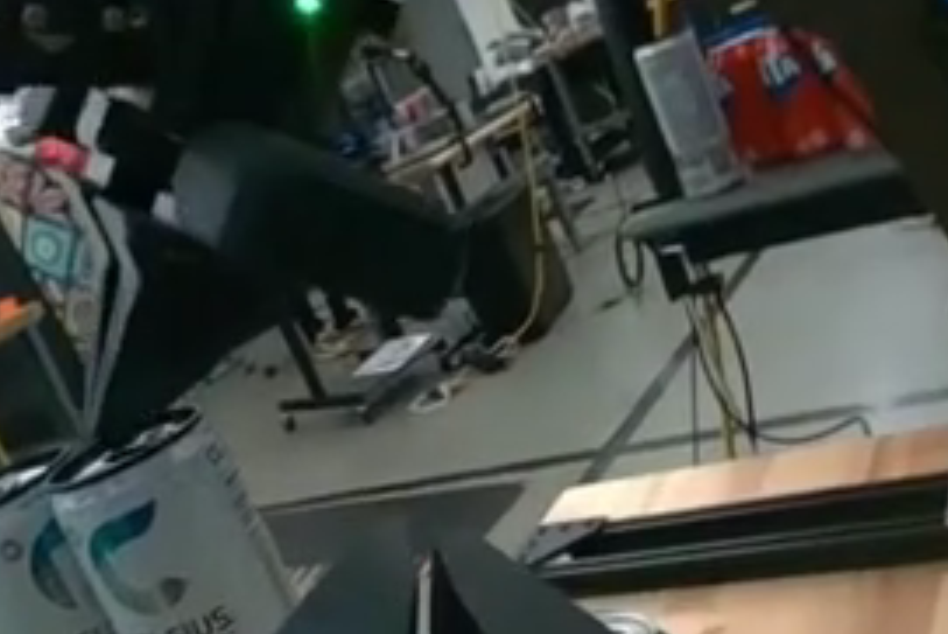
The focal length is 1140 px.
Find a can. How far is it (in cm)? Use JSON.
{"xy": [155, 513], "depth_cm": 32.1}
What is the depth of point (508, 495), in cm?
324.5
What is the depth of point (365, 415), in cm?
454.3
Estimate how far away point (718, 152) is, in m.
1.081
